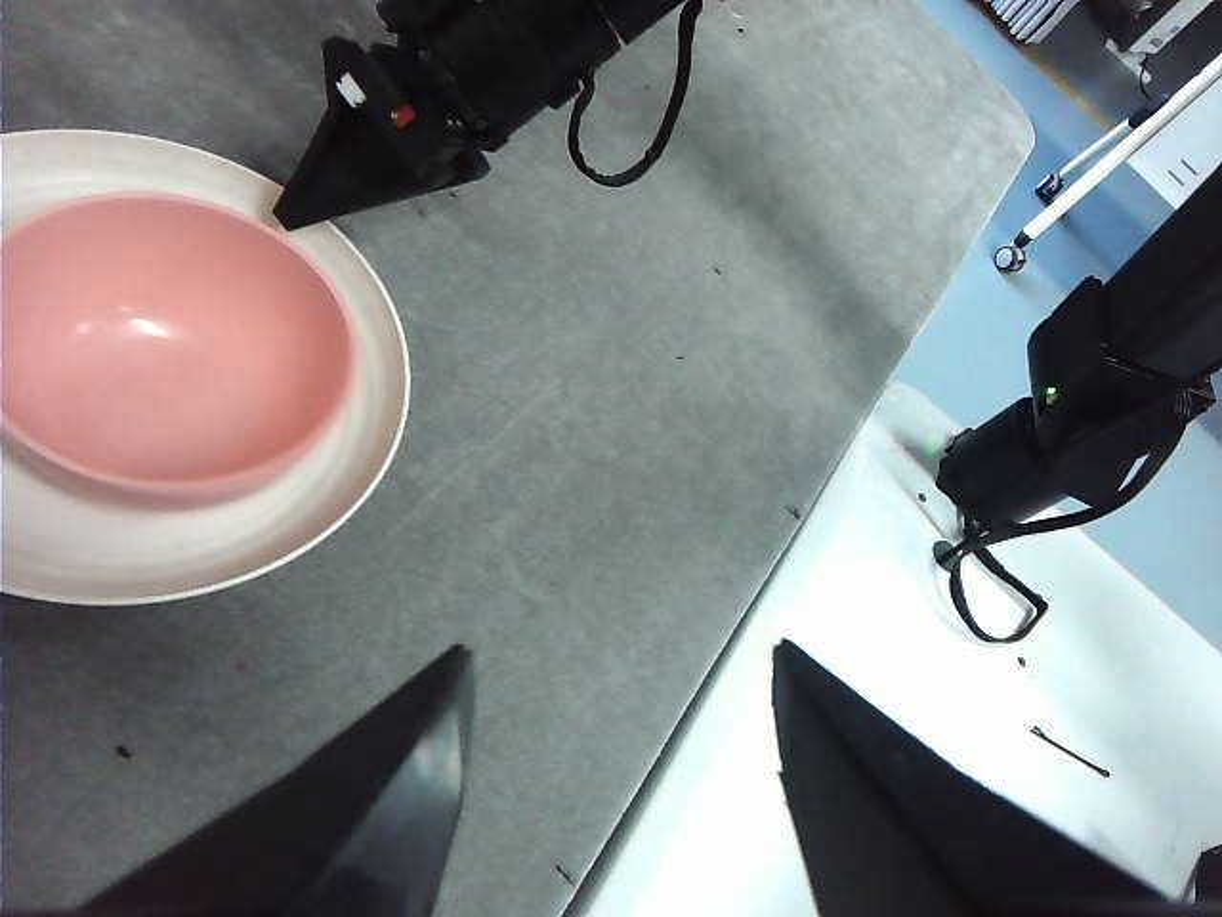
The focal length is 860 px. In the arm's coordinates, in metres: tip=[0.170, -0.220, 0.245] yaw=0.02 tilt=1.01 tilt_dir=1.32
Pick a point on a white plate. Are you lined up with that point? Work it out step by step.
White plate: pixel (83, 545)
Spot straight below the gripper: (366, 896)
Error right in the picture ≈ -0.112 m
Error up in the picture ≈ 0.095 m
Picture right, in the arm's axes = (cos(yaw), sin(yaw)) = (cos(0.02), sin(0.02)) = (1.000, 0.020)
Picture up, in the arm's axes = (-sin(yaw), cos(yaw)) = (-0.020, 1.000)
Move = error right × picture right + error up × picture up = -0.112 × (1.000, 0.020) + 0.095 × (-0.020, 1.000) = (-0.114, 0.093) m
New position = tip + move = (0.170, -0.220) + (-0.114, 0.093) = (0.056, -0.127) m
Length of the move = √((-0.114)² + 0.093²) = 0.147 m
Lined up (within 0.02 m)? 0.147 ≥ 0.02, so no
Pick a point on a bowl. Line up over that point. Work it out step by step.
Bowl: pixel (176, 344)
Spot straight below the gripper: (366, 896)
Error right in the picture ≈ -0.107 m
Error up in the picture ≈ 0.185 m
Picture right, in the arm's axes = (cos(yaw), sin(yaw)) = (cos(0.02), sin(0.02)) = (1.000, 0.020)
Picture up, in the arm's axes = (-sin(yaw), cos(yaw)) = (-0.020, 1.000)
Move = error right × picture right + error up × picture up = -0.107 × (1.000, 0.020) + 0.185 × (-0.020, 1.000) = (-0.111, 0.183) m
New position = tip + move = (0.170, -0.220) + (-0.111, 0.183) = (0.059, -0.037) m
Length of the move = √((-0.111)² + 0.183²) = 0.214 m
Lined up before moving (within 0.02 m)? 0.214 ≥ 0.02, so no
